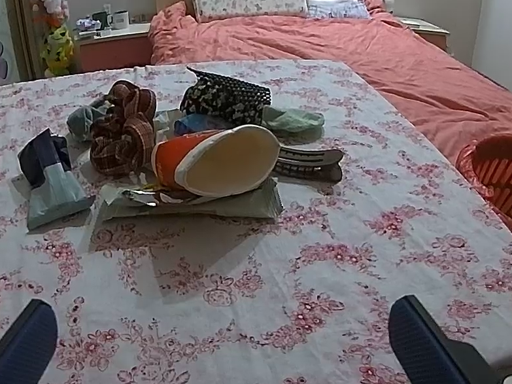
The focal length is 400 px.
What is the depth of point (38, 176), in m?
0.35
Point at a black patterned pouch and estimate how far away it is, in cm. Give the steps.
Position in the image: (221, 96)
Endpoints: (187, 90), (262, 108)
Size in the image = √((262 - 187)² + (108 - 90)²) = 77 px
True size ≈ 7.9 cm
Distance = focal length × true size / size in the image = 400 × 7.9 / 77 = 41.0 cm
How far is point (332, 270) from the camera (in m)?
0.27
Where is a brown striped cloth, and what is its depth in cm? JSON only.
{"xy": [123, 140], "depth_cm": 35.2}
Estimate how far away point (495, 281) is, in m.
0.25
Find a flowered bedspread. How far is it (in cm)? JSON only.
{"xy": [225, 371], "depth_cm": 21.1}
